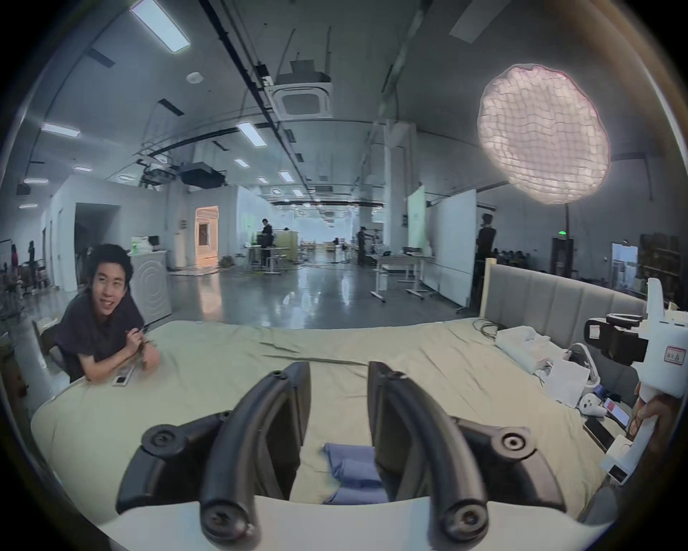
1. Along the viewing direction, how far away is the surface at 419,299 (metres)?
3.40
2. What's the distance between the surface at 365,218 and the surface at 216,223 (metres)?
5.46
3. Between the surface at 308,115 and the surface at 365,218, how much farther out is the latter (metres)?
4.19
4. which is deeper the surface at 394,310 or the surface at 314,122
surface at 314,122
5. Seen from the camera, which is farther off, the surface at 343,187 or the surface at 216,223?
surface at 343,187
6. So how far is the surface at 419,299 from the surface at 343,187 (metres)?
5.64
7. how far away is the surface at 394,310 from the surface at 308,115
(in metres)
3.63
